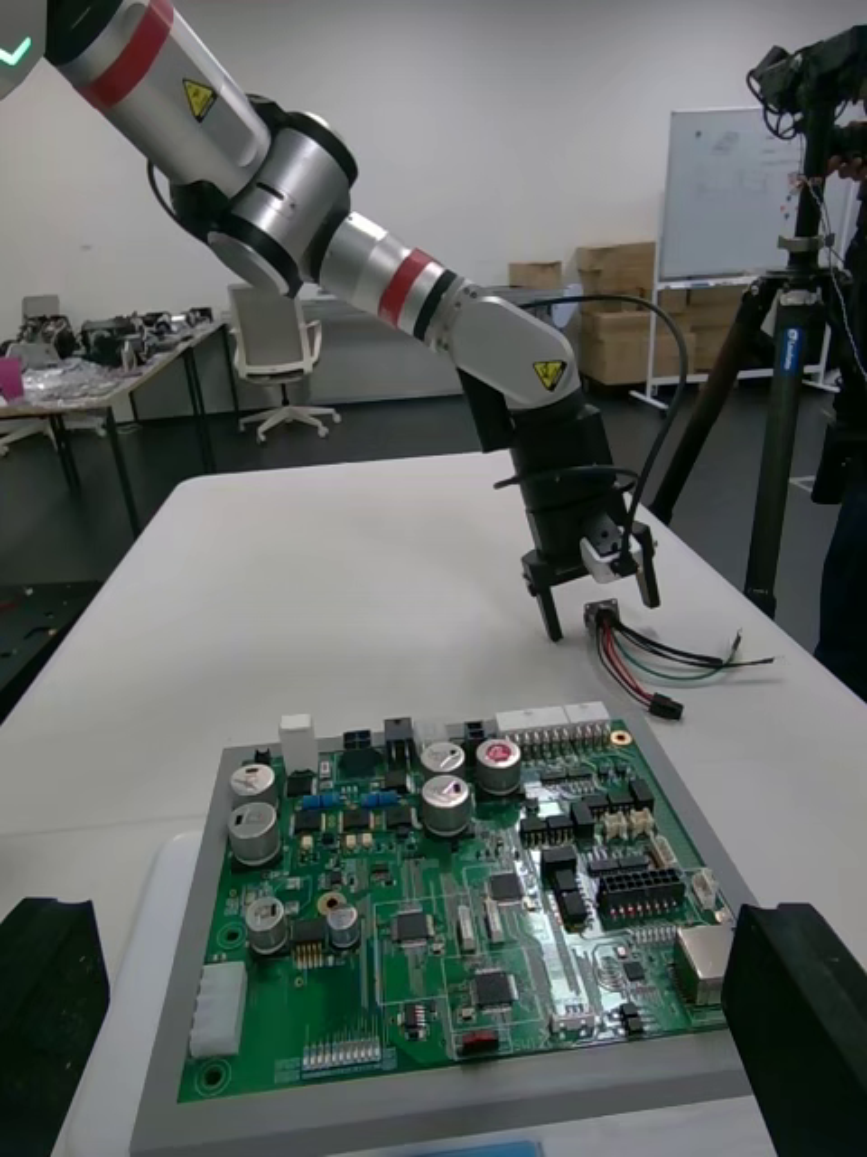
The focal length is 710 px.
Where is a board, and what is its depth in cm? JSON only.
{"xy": [419, 995], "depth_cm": 21.0}
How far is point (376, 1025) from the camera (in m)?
0.203
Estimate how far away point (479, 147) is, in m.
4.734
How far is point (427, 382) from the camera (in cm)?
530.4
